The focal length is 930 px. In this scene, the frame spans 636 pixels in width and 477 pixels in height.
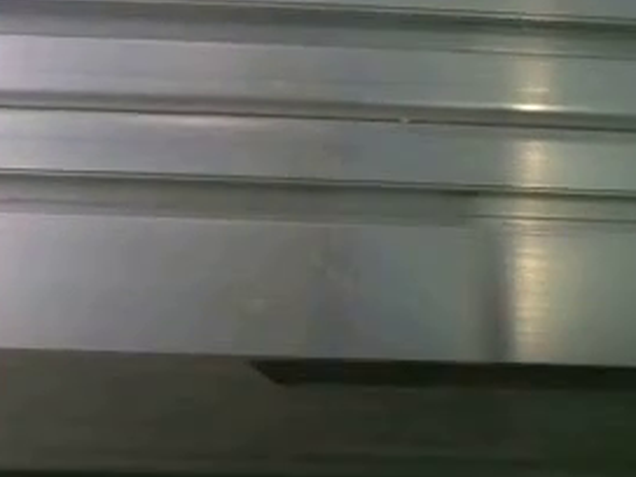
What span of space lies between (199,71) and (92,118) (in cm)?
2.7

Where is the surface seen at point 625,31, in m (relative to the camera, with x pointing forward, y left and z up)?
(0.227, -0.071, 0.048)

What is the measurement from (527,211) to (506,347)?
0.03 metres

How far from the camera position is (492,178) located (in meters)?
0.22

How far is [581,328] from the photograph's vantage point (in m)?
0.23

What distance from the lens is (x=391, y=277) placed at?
22.0 centimetres

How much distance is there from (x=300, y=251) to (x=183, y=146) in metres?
0.04

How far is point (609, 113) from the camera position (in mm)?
226

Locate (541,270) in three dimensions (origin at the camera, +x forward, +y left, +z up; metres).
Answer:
(0.224, -0.052, -0.008)

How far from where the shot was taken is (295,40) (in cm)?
21.7

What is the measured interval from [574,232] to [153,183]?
0.10 m

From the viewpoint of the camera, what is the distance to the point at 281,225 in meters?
0.22

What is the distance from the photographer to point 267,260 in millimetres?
217

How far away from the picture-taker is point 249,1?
215 millimetres

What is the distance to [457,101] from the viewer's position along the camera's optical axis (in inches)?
8.72

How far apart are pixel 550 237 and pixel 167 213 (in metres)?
0.09

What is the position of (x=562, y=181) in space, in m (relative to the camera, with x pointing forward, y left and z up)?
(0.226, -0.057, 0.013)

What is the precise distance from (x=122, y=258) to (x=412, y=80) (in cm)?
7.9
